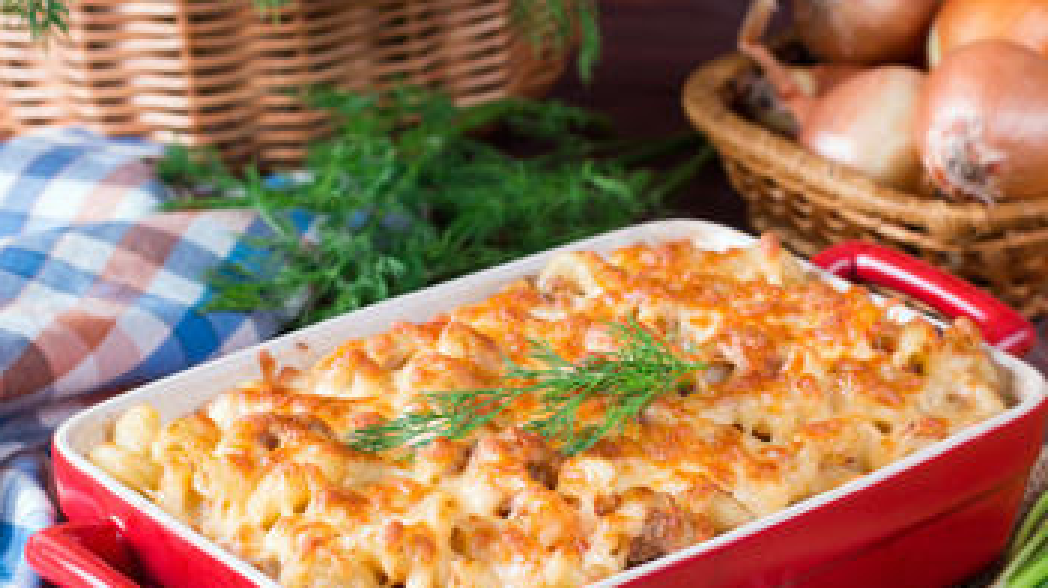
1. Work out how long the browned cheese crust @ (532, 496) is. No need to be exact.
I make the browned cheese crust @ (532, 496) about 25 centimeters.
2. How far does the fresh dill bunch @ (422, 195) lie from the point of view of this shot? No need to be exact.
The camera is 96 centimeters from the fresh dill bunch @ (422, 195).
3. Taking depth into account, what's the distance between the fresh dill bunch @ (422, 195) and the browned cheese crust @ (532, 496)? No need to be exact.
About 28 centimeters, straight-line.
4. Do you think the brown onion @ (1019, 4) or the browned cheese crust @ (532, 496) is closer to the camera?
The browned cheese crust is nearer the lens.
